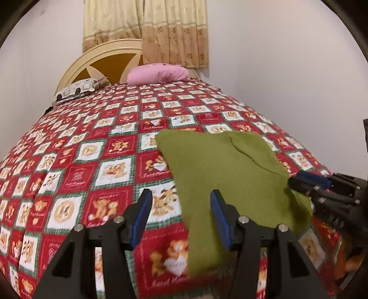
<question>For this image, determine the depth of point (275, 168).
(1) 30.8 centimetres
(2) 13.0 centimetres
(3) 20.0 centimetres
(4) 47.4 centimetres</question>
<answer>3</answer>
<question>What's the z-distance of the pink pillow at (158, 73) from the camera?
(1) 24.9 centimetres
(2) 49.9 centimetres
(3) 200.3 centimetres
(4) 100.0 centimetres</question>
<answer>4</answer>
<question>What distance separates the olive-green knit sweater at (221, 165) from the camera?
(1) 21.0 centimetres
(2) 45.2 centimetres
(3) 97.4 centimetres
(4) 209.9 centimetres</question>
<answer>1</answer>
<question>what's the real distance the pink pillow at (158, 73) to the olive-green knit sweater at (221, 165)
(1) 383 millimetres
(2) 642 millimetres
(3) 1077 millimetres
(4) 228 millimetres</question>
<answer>3</answer>
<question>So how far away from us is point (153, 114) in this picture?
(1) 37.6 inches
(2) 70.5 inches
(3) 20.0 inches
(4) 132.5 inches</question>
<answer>3</answer>
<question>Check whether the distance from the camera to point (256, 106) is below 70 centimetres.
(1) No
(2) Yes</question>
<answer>1</answer>
